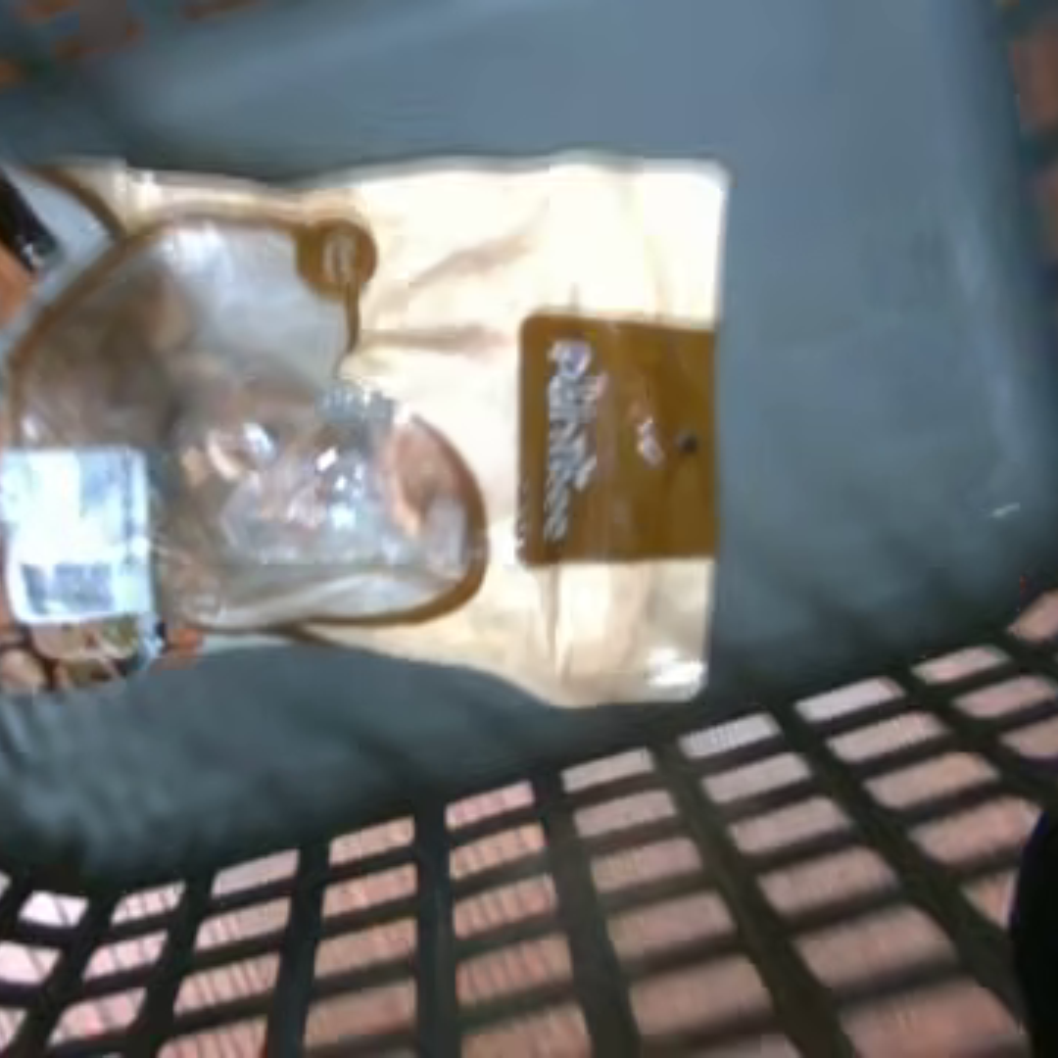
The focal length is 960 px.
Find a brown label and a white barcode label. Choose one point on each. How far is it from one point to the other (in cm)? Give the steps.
Brown label: pixel (615, 377), depth: about 27.8 cm
White barcode label: pixel (74, 489), depth: about 26.0 cm
Gap across the image: about 15.4 cm
Depth gap = 27.8 - 26.0 = 1.8 cm
Distance = sqrt(gap across the image^2 + depth gap^2) = sqrt(15.4^2 + 1.8^2) = 15.5 cm
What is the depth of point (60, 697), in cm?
29.9
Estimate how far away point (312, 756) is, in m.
0.301
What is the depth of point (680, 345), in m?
0.281
